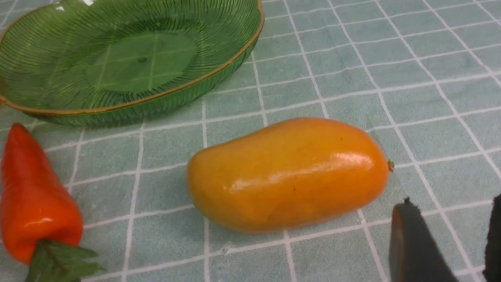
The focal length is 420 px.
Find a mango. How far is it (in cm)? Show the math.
Position in the image: (278, 180)
Opposite edges: (194, 204), (379, 148)
Size in the image = √((379 - 194)² + (204 - 148)²) = 193 px
Physical size ≈ 11.2 cm
Distance from the camera = focal length · physical size / size in the image = 420 · 11.2 / 193 = 24.4 cm
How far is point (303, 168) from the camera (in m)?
0.227
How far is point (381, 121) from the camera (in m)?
0.317
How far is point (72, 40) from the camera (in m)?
0.439
